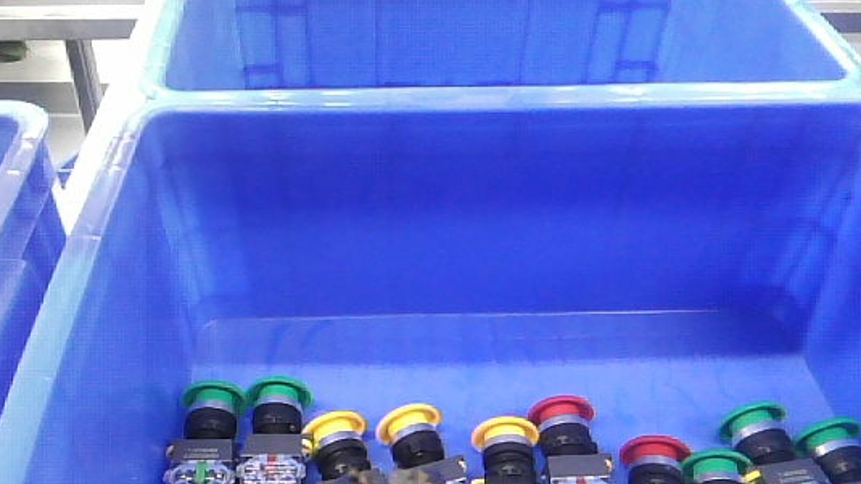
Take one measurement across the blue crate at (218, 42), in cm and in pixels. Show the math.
Real size ≈ 42.4 cm
Opposite edges: (153, 45), (840, 38)
Size in the image = √((840 - 153)² + (45 - 38)²) = 687 px
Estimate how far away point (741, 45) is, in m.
0.582
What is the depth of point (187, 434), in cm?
44.1
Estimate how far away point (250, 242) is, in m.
0.491
